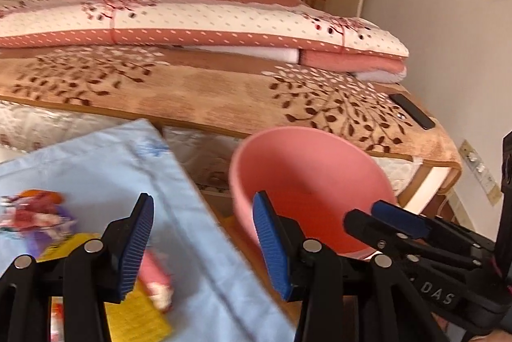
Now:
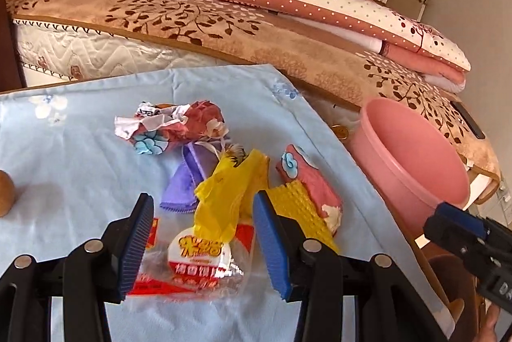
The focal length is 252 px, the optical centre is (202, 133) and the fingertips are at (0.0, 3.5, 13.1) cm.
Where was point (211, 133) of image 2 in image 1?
[42, 224]
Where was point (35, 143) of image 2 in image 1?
out of view
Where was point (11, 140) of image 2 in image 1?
out of view
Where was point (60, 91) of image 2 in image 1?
out of view
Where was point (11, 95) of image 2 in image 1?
out of view
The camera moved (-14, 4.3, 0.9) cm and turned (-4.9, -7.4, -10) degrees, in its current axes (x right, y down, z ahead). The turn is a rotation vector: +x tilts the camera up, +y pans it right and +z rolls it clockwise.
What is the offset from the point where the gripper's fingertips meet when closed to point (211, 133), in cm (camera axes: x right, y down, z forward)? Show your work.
Match in image 1: (42, 224)
Lens distortion: too large to triangulate
Estimated depth ≈ 20.2 cm
Right of the camera = (x - centre x) · depth / focal length = (211 - 202) · 20.2 / 252 = 0.7 cm
Down from the camera = (y - centre y) · depth / focal length = (133 - 133) · 20.2 / 252 = 0.0 cm
From the fingertips = (right, down, depth) - fingertips = (0.7, 0.0, 20.2) - (0.0, 3.5, 13.1) = (0.7, -3.5, 7.1) cm
Would closing now pinch that exact spot? no
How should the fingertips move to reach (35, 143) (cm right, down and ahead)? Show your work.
Match in image 1: out of view, so can't triangulate
Estimated depth ≈ 21.2 cm
Right of the camera ≈ -16.8 cm
Down from the camera ≈ 1.0 cm
From the fingertips = (right, down, depth) - fingertips = (-16.8, 1.0, 21.2) - (0.0, 3.5, 13.1) = (-16.8, -2.5, 8.1) cm
Would closing now pinch that exact spot? no
